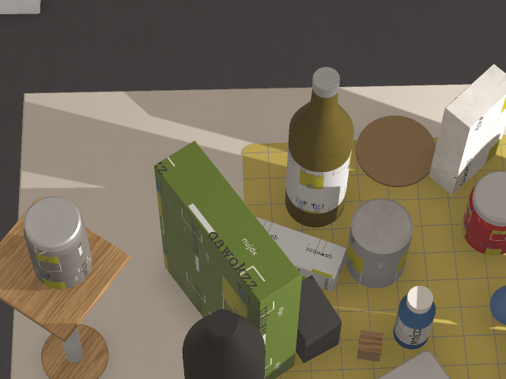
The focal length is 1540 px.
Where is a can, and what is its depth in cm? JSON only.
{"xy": [379, 242], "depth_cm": 181.7}
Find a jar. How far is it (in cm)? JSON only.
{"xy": [57, 242], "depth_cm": 152.3}
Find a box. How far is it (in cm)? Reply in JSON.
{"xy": [470, 130], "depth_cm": 182.2}
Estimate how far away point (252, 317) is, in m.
1.671
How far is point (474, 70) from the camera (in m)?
3.138
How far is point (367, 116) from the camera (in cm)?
202.3
